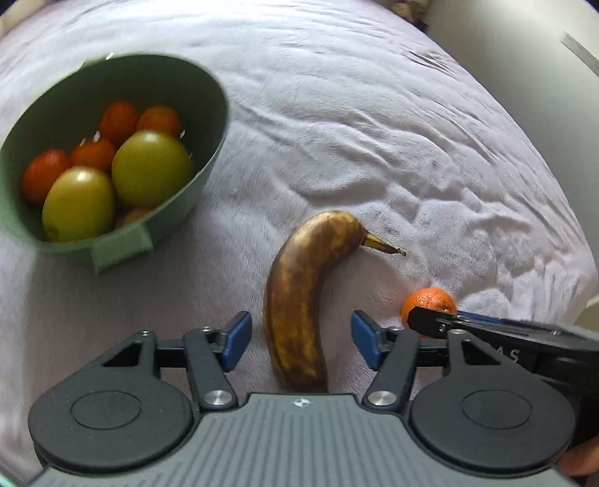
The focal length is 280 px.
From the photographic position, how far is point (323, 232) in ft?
0.621

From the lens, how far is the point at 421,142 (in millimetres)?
329

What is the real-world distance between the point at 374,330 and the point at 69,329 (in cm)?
19.7

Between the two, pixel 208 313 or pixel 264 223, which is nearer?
pixel 208 313

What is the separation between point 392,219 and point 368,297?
86 millimetres

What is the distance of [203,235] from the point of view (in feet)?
0.659

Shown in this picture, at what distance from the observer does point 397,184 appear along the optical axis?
0.919 feet

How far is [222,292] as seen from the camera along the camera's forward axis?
0.184 m

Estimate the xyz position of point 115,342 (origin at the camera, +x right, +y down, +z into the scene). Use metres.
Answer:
(-0.123, 0.061, 0.148)

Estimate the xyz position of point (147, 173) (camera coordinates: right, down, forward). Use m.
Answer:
(-0.103, -0.052, 0.162)

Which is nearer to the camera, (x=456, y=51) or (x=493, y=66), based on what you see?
(x=493, y=66)

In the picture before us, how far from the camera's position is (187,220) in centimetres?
20.3

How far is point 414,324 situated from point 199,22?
2.068 feet

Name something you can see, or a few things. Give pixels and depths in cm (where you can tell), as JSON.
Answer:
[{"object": "green bowl", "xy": [179, 209]}, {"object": "brown overripe banana", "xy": [299, 299], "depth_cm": 16.5}]

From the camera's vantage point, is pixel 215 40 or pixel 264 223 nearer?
pixel 264 223

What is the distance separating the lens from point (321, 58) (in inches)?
15.27

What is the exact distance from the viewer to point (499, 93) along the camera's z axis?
1209mm

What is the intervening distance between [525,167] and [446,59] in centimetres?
56.4
